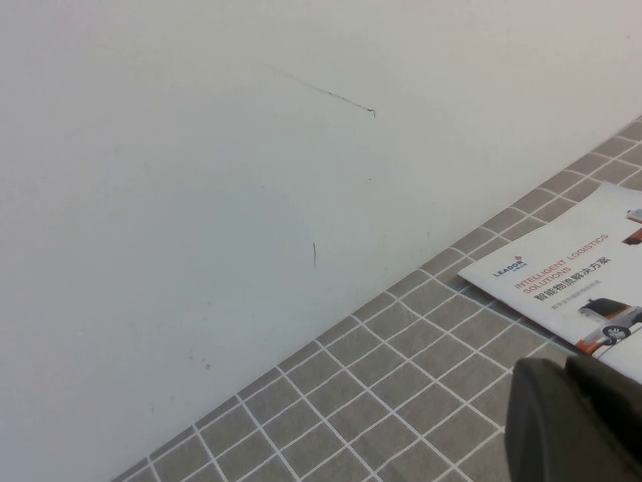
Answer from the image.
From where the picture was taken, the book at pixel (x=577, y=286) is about 59 cm away.
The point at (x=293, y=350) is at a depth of 65 cm.
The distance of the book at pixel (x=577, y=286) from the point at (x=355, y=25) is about 32 cm.
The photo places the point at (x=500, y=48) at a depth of 65 cm.
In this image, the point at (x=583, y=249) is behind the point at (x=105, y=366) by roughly 10 cm.
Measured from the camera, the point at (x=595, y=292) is 57 cm away.
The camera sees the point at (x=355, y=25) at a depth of 54 cm.
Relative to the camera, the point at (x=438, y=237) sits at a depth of 71 cm.
